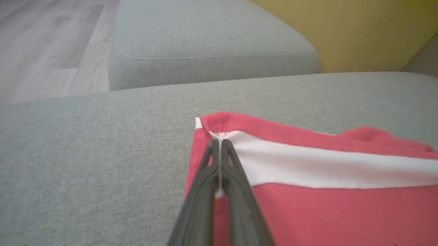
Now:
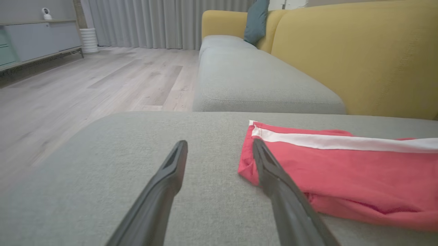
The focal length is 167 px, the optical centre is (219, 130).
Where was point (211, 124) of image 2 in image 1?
[110, 137]
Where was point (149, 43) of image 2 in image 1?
out of view
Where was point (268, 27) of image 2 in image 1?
out of view
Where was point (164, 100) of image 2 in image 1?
[80, 59]
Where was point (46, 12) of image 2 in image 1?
out of view
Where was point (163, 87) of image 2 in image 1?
[76, 39]
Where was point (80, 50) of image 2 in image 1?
out of view
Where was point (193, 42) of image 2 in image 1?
out of view
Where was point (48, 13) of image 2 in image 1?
out of view
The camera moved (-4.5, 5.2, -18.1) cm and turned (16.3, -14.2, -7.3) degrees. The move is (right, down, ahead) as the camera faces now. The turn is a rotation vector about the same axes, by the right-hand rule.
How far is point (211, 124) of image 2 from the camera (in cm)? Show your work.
In image 1: (110, 137)
Lens distortion: small
Without the rotation = (110, 137) rotated by (-16.3, 14.2, 7.3) degrees = (156, 172)
Parallax in x = 156 - 211 = -55 px
Pixels from centre = 156 - 219 = -63 px
Depth = (focal length × move right - pixels from centre × move ahead) / parallax = (167 × (-4.5) - (-63) × (-18.1)) / (-55) = (-751.5 - 1140.3) / (-55) = -1891.8 / (-55) = 34.4 cm
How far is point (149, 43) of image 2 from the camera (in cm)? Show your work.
In image 1: out of view, so can't triangulate
Depth ≈ 328.5 cm
